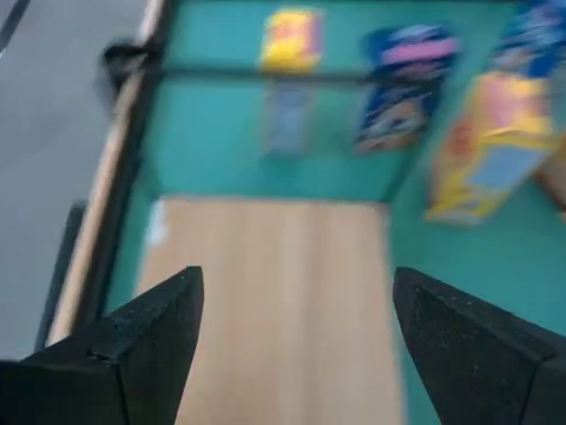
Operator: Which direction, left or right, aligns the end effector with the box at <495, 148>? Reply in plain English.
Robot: To line up with the box at <495, 148>, the gripper must shift right.
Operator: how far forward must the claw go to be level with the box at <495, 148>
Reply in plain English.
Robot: Counting only the direction the gripper points, the box at <495, 148> is ahead of the jaw tips by 0.181 m.
